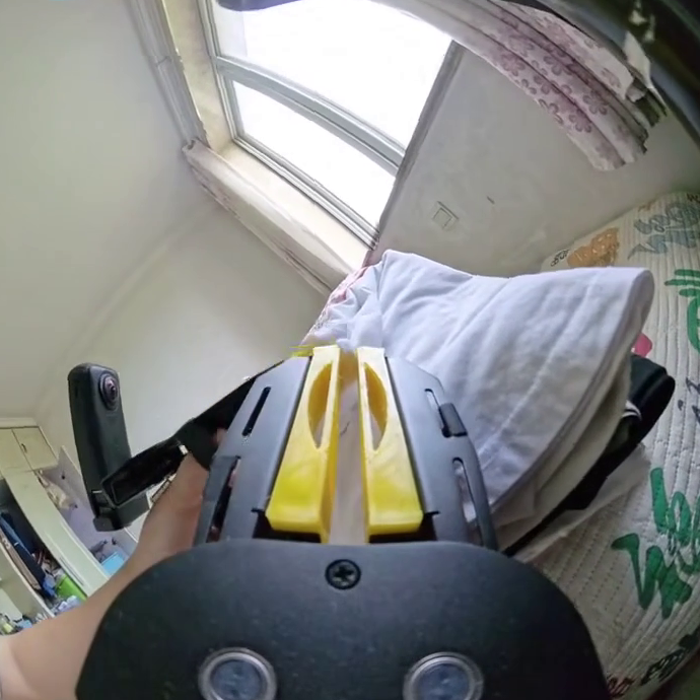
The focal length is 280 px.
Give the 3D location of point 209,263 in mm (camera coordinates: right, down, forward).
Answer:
(-1674, -1045, 3086)

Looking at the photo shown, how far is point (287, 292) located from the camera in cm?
319.6

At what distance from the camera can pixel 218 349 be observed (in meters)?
2.971

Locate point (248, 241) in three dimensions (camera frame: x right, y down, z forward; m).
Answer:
(-1.230, -1.314, 3.198)

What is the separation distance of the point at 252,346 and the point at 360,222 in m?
1.745

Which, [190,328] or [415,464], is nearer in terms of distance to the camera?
[415,464]

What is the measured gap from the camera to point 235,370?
297.0 cm

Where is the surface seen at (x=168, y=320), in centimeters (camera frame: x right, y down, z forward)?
(-210.2, -35.9, 291.7)

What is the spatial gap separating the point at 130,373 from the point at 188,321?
95.7 cm

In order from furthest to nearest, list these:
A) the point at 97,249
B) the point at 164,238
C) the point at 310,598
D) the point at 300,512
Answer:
the point at 164,238 → the point at 97,249 → the point at 300,512 → the point at 310,598

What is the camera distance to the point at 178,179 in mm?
2467

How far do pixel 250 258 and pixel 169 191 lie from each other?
4.079 feet

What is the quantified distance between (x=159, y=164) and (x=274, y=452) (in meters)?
3.365

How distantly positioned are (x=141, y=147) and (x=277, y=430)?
3.170 meters

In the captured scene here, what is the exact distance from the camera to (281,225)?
256.5 centimetres

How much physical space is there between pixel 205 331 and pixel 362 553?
11.036 feet

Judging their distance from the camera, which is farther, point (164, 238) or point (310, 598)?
point (164, 238)

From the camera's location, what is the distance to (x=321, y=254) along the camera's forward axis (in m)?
2.654

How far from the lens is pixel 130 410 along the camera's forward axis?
2673mm

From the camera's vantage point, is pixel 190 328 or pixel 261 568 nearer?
pixel 261 568

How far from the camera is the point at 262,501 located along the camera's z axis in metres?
0.061

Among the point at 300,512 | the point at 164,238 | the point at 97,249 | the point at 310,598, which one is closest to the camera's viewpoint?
the point at 310,598

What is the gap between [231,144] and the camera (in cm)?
235.8
